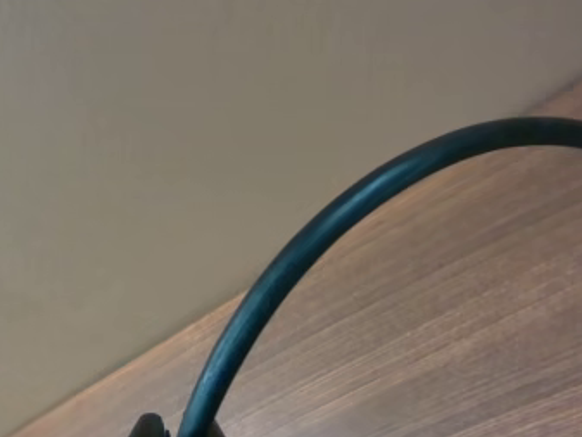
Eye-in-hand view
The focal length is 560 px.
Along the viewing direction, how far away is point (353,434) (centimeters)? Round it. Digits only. 48
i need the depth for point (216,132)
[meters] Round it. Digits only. 0.49
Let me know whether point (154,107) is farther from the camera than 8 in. yes
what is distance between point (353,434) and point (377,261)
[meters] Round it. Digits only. 0.16
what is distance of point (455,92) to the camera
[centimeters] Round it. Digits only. 53
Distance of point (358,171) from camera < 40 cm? no
